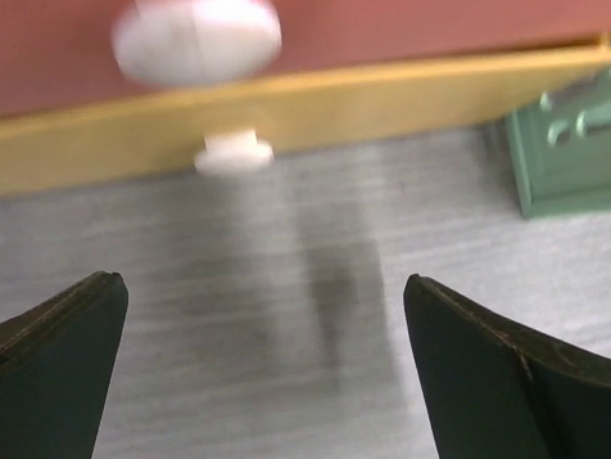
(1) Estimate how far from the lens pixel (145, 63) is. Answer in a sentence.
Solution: From the viewpoint of this photo, pixel (145, 63) is 6.1 cm away.
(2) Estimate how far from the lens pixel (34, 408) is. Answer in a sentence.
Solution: From the viewpoint of this photo, pixel (34, 408) is 9.1 cm away.
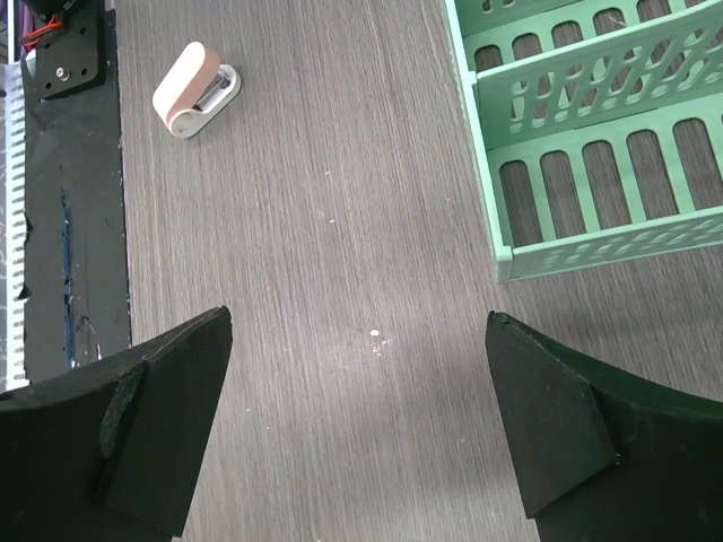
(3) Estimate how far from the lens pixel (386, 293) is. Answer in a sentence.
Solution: From the viewpoint of this photo, pixel (386, 293) is 28.2 cm away.
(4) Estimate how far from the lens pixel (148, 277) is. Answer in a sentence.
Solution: From the viewpoint of this photo, pixel (148, 277) is 33.8 cm away.
